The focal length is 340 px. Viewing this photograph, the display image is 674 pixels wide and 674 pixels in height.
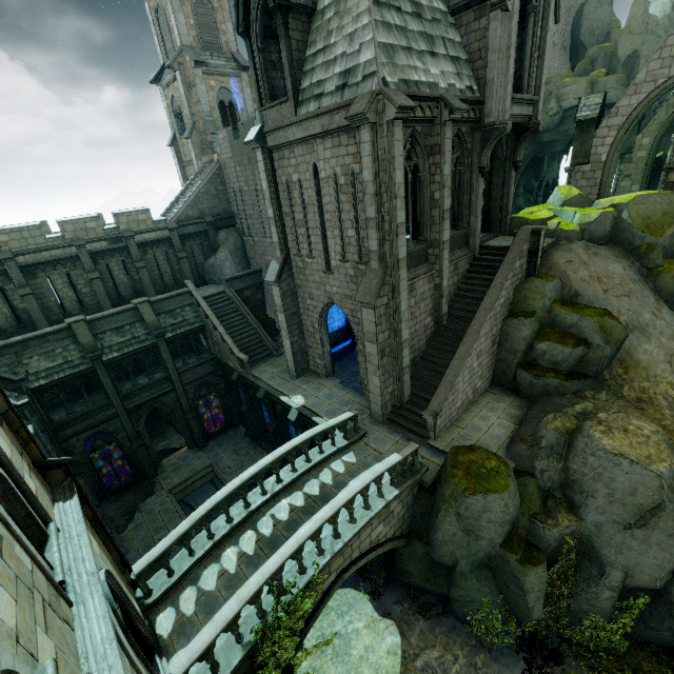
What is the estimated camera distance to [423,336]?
52.7ft

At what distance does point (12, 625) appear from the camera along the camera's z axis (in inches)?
138

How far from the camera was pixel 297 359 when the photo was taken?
19.8m

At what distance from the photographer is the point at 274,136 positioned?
1495 centimetres

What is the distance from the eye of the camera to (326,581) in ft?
33.0

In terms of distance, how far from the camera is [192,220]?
2505 centimetres

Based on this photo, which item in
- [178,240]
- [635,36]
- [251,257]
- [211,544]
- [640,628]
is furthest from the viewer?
[635,36]

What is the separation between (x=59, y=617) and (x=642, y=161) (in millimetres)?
39130

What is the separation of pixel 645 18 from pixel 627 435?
42.0 meters

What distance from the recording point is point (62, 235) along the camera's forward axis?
20.3m

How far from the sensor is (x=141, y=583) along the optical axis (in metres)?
9.48

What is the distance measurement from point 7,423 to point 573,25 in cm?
6391

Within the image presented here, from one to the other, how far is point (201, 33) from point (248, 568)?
36177mm

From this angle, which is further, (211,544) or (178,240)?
(178,240)

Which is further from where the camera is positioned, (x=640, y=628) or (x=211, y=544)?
(x=640, y=628)

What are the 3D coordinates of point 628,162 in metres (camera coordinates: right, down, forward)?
(23.13, -13.84, 26.77)

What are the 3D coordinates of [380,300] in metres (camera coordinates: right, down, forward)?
(1.72, -1.43, 13.23)

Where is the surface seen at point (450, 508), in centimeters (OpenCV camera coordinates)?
(389, 589, 1159)

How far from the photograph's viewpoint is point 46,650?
13.0 ft

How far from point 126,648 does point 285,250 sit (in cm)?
1520

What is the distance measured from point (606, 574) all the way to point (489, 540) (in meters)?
3.79

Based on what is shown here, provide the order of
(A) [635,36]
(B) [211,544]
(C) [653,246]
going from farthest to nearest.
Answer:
(A) [635,36]
(C) [653,246]
(B) [211,544]

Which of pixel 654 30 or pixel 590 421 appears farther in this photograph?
pixel 654 30
